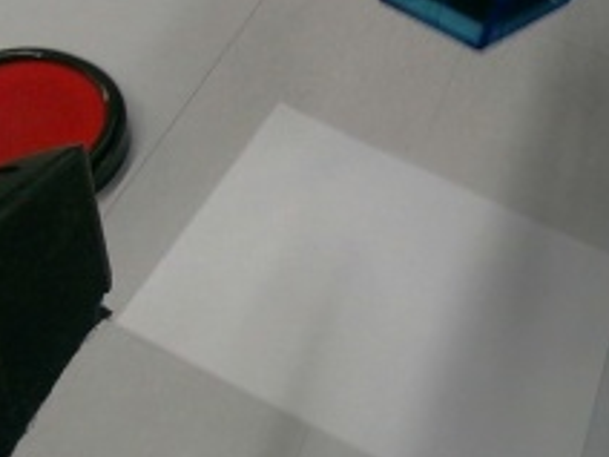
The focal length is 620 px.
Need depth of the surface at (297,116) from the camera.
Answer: Approximately 24.7 centimeters.
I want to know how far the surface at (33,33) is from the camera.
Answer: Approximately 26.1 centimeters.
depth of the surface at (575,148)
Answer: Approximately 24.9 centimeters.
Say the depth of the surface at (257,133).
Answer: Approximately 24.1 centimeters.
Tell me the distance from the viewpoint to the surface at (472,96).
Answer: Approximately 25.9 centimeters.
